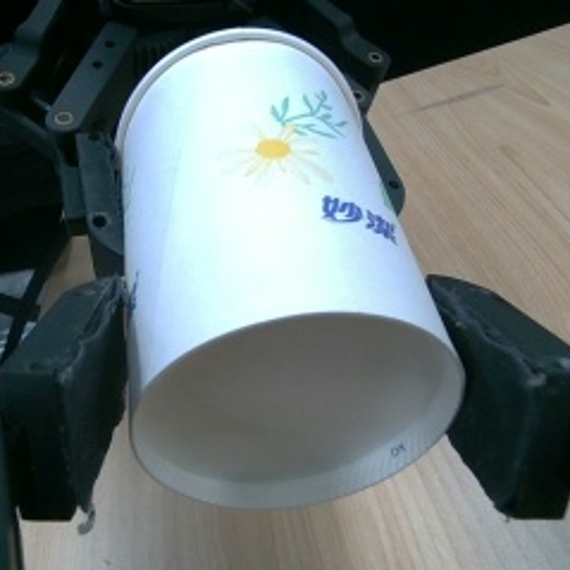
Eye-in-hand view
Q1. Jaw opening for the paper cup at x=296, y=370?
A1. Roughly 1.8 in.

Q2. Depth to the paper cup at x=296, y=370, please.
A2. Roughly 3.0 in.

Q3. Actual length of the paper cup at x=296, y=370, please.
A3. Roughly 3.8 in.

